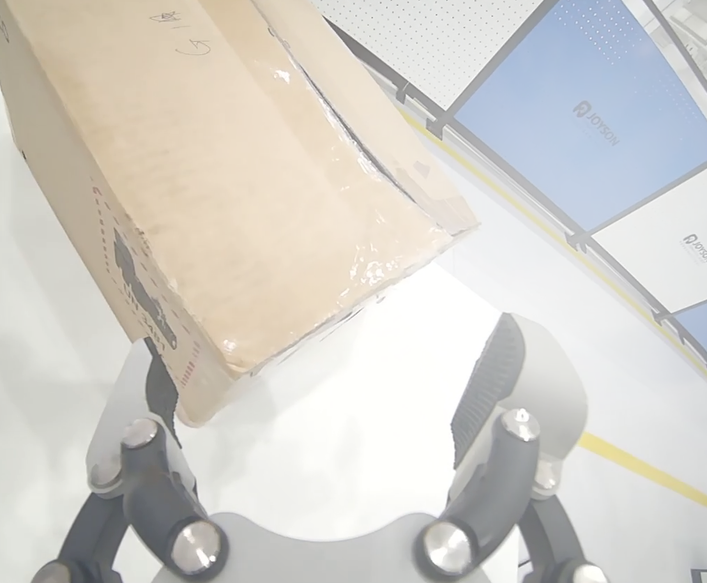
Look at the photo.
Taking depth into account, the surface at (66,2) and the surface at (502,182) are 2.71 m apart.
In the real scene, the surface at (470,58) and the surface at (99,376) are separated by 2.39 m, point to point.
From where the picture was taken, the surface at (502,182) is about 2.49 m away.
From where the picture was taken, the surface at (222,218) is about 0.15 m away.
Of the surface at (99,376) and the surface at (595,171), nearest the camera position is the surface at (99,376).
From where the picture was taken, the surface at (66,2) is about 0.16 m away.
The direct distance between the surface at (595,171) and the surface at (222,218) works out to 2.89 m.
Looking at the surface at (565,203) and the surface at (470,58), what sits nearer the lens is the surface at (470,58).
